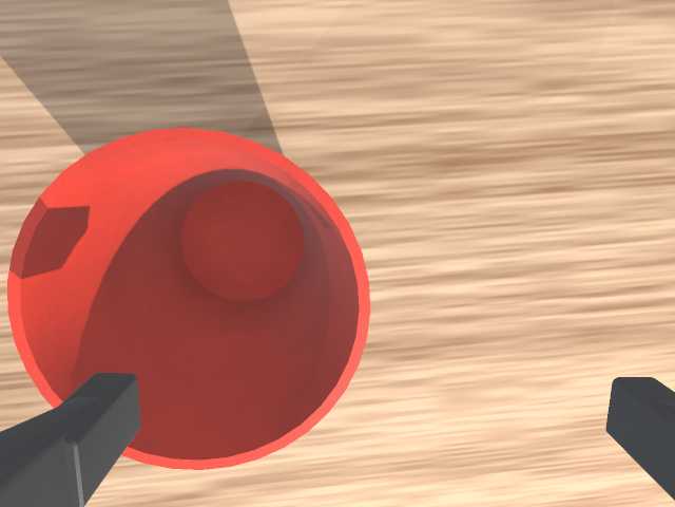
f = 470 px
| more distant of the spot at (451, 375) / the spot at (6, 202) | spot at (451, 375) |
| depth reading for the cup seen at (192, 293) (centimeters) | 21.2 |
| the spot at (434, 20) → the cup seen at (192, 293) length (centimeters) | 16.4 |
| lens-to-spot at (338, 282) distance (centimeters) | 14.9 |
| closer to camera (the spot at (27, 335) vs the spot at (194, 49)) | spot at (27, 335) |
